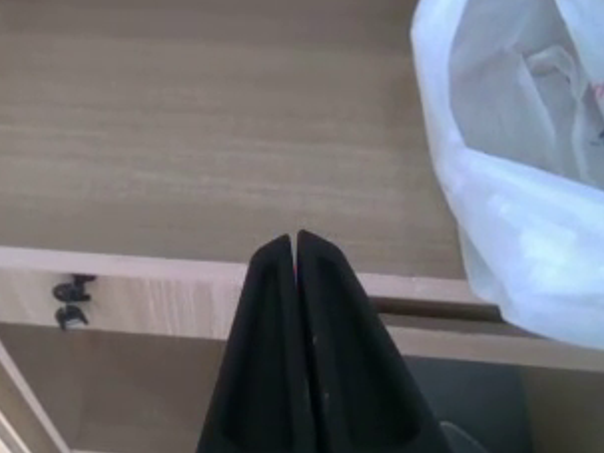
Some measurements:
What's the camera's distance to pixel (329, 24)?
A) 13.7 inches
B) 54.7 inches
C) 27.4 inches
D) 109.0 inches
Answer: C
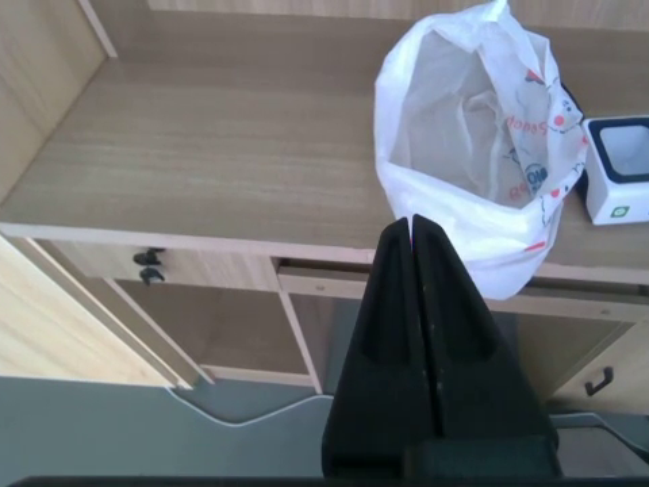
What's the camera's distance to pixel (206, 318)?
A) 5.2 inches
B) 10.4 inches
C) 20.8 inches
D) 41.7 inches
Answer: D
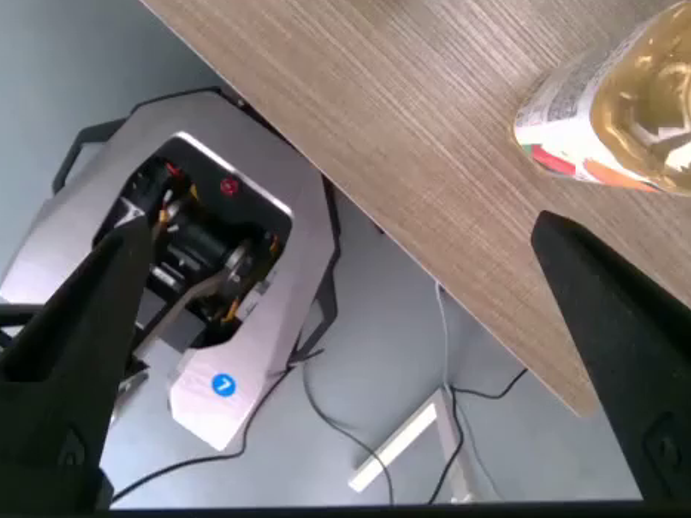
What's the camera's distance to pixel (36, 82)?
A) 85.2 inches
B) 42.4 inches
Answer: B
